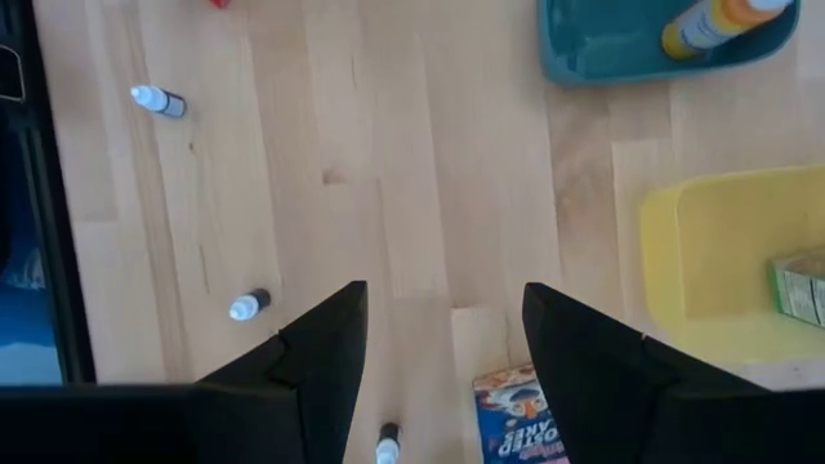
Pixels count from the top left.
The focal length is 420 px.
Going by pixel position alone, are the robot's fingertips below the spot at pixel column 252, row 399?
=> nope
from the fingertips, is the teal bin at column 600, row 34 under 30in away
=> yep
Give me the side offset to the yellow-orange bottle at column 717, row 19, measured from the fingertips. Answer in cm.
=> right: 18.2cm
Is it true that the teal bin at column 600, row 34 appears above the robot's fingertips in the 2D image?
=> yep
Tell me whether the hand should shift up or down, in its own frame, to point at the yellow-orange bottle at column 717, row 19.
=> up
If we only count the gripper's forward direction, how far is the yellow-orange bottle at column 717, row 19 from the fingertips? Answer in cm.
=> 19.6cm
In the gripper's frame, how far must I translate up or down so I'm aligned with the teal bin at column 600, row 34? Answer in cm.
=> up: 8.5cm
